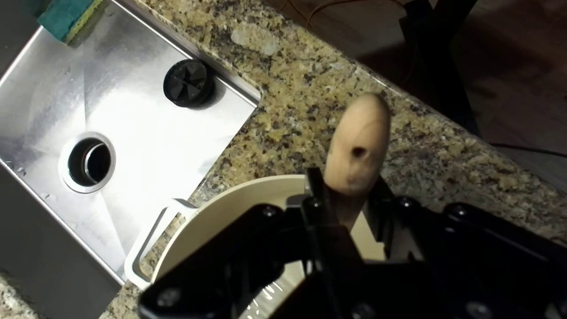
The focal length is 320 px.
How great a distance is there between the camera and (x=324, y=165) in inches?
14.05

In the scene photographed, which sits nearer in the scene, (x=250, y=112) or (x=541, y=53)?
(x=250, y=112)

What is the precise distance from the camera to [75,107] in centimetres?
61.3

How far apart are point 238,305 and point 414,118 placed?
0.30 m

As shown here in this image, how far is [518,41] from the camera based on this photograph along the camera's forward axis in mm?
1123

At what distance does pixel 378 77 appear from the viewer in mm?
357

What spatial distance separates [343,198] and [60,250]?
1.842ft

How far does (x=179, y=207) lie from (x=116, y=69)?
1.486ft

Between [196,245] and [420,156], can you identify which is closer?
[196,245]

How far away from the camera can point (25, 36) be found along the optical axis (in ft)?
2.05

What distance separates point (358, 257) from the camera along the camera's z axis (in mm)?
91

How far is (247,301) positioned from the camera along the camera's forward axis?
11.2 centimetres

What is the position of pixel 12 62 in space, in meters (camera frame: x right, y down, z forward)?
(-0.531, -0.190, 0.632)

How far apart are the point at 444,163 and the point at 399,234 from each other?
9.45 inches

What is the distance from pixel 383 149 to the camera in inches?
5.32

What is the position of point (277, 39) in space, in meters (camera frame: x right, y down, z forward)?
(-0.009, -0.143, 0.383)
